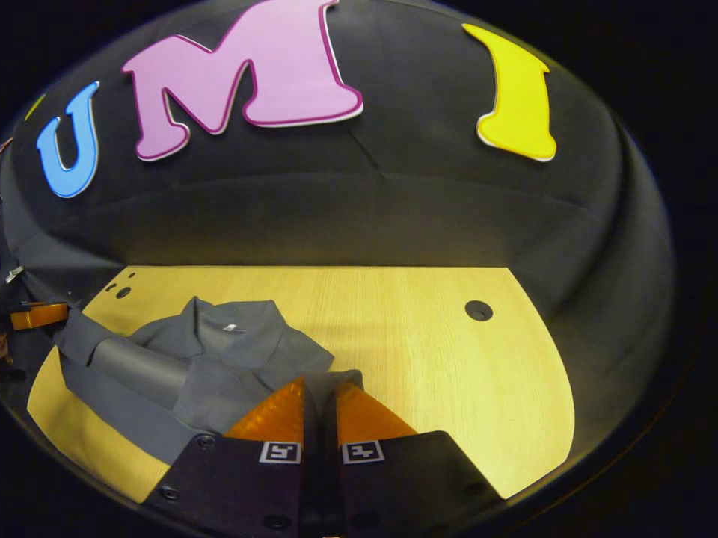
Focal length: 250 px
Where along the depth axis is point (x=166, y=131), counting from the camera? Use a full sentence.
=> From the lens, point (x=166, y=131) is about 21.1 centimeters away.
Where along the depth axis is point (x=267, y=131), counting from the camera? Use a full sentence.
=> From the lens, point (x=267, y=131) is about 25.2 centimeters away.
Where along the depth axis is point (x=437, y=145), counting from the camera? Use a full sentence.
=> From the lens, point (x=437, y=145) is about 27.7 centimeters away.
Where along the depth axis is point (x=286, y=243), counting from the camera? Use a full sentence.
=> From the lens, point (x=286, y=243) is about 42.8 centimeters away.
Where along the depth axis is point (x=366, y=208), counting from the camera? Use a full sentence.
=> From the lens, point (x=366, y=208) is about 36.7 centimeters away.
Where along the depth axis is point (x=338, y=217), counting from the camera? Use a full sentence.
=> From the lens, point (x=338, y=217) is about 38.1 centimeters away.
